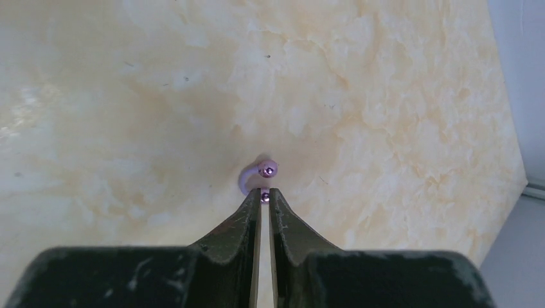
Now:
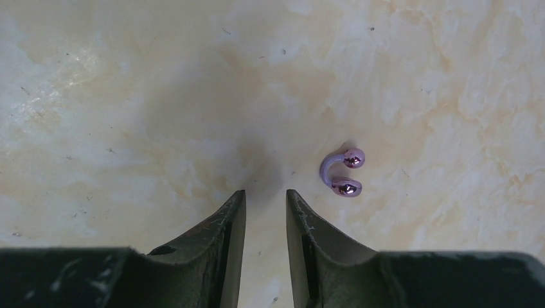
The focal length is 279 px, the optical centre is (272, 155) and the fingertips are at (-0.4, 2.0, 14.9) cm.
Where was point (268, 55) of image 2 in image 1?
[172, 82]
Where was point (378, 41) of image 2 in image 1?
[276, 66]
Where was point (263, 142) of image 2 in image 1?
[176, 160]
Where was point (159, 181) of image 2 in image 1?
[73, 201]
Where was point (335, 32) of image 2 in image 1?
[234, 60]
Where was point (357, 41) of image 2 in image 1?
[256, 67]
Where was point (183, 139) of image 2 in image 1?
[95, 161]
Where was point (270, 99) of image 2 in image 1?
[179, 120]
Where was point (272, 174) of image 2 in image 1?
[189, 188]
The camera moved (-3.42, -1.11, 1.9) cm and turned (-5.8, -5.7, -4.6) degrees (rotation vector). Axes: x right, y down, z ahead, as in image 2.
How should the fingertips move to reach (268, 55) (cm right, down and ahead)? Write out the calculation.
In image 1: (172, 82)
Lens distortion: small
With the camera's turn undone = (172, 82) rotated by (5.8, 5.7, 4.6) degrees = (207, 47)
Shift in x = 207 − 268 = -61 px
Pixels from centre = 207 − 272 = -65 px
Depth = (focal length × move right − pixels from centre × move ahead) ÷ shift = (279 × (-3.42) − (-65) × 1.9) ÷ (-61) = (-954.18 − (-123.5)) ÷ (-61) = -830.68 ÷ (-61) = 13.6 cm
Right of the camera = (x − centre x) × depth ÷ focal length = (268 − 272) × 13.6 ÷ 279 = -0.2 cm
Down from the camera = (y − centre y) × depth ÷ focal length = (55 − 155) × 13.6 ÷ 279 = -4.9 cm
From the fingertips = (right, down, depth) − fingertips = (-0.2, -4.9, 13.6) − (-0.4, 2.0, 14.9) = (0.2, -6.9, -1.3) cm
Between the fingers? no
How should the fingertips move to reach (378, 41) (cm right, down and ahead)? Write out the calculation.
In image 1: (276, 66)
Lens distortion: small
With the camera's turn undone = (276, 66) rotated by (5.8, 5.7, 4.6) degrees = (313, 35)
Shift in x = 313 − 378 = -65 px
Pixels from centre = 313 − 272 = 41 px
Depth = (focal length × move right − pixels from centre × move ahead) ÷ shift = (279 × (-3.42) − 41 × 1.9) ÷ (-65) = (-954.18 − 77.9) ÷ (-65) = -1032.08 ÷ (-65) = 15.9 cm
Right of the camera ≈ 6.1 cm
Down from the camera ≈ -6.6 cm
From the fingertips = (right, down, depth) − fingertips = (6.1, -6.6, 15.9) − (-0.4, 2.0, 14.9) = (6.5, -8.6, 1.0) cm
Between the fingers? no
